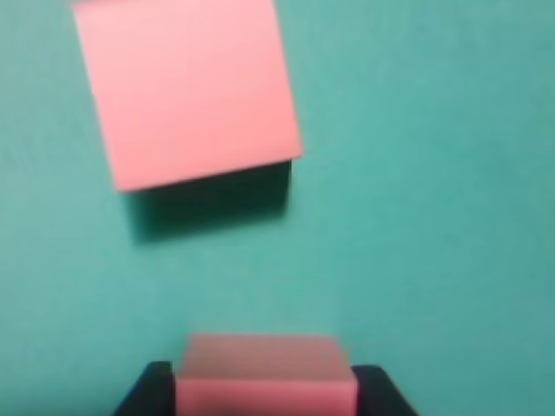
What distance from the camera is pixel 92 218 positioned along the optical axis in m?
0.129

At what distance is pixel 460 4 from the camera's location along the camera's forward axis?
0.422 ft

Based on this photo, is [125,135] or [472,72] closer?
[125,135]

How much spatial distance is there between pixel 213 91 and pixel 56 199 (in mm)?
46

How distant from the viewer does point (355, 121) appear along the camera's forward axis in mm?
129

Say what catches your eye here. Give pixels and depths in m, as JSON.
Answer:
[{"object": "green table", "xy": [503, 189], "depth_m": 0.131}]

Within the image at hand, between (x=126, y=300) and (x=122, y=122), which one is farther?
(x=126, y=300)

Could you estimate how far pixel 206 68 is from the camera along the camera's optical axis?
10.1cm

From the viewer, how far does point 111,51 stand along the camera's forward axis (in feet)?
0.328

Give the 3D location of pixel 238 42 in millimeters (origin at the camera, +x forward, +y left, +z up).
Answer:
(101, 6, 25)

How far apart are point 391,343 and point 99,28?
81mm

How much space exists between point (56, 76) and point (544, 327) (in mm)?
108

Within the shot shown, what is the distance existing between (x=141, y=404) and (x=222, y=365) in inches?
0.66

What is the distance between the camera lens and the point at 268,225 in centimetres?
13.0

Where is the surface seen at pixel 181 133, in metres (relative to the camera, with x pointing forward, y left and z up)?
(0.102, 0.015, 0.012)

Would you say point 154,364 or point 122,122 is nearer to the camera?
point 122,122

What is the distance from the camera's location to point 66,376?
131 mm

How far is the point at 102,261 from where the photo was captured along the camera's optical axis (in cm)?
12.9
